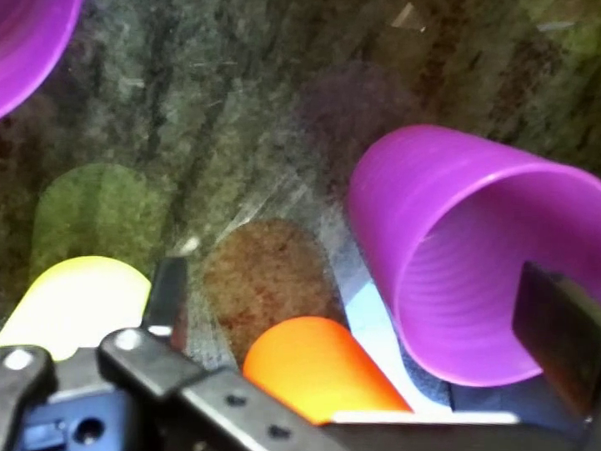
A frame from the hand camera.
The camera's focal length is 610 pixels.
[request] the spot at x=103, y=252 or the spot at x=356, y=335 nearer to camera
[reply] The spot at x=103, y=252, it seems.
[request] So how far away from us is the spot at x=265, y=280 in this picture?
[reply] Somewhere near 27.2 cm.
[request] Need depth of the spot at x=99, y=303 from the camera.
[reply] It's roughly 20.1 cm from the lens.
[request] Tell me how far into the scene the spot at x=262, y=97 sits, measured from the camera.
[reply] 23.7 cm, roughly.
